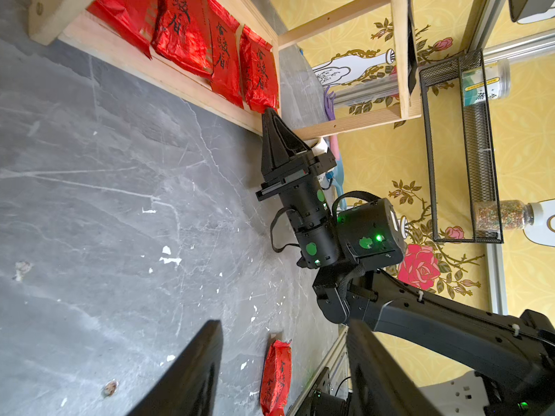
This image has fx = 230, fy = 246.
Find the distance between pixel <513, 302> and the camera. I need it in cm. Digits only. 59.0
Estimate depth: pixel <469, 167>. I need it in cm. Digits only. 57.2
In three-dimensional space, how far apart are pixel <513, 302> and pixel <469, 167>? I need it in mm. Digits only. 342
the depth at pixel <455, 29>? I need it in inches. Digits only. 22.1
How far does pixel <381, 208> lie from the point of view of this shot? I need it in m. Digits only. 0.259
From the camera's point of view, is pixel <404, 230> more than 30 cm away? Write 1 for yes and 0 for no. 1
